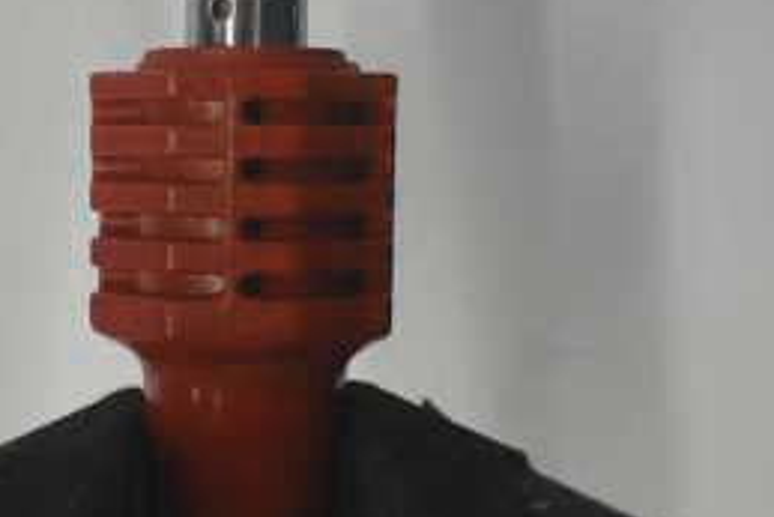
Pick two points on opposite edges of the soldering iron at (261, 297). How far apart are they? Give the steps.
Actual size ≈ 2.4 cm
Edge pixels: (91, 297), (389, 297)
Apparent size = 389 - 91 = 298 px
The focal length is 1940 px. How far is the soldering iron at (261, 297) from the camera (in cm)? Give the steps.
Depth = focal length * actual size / apparent size = 1940 * 2.4 / 298 = 15.6 cm
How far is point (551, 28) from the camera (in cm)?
21.1
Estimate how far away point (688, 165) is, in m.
0.219
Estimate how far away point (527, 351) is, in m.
0.224
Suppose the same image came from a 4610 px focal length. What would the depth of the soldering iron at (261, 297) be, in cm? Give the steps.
Depth = focal length * actual size / apparent size = 4610 * 2.4 / 298 = 37.1 cm
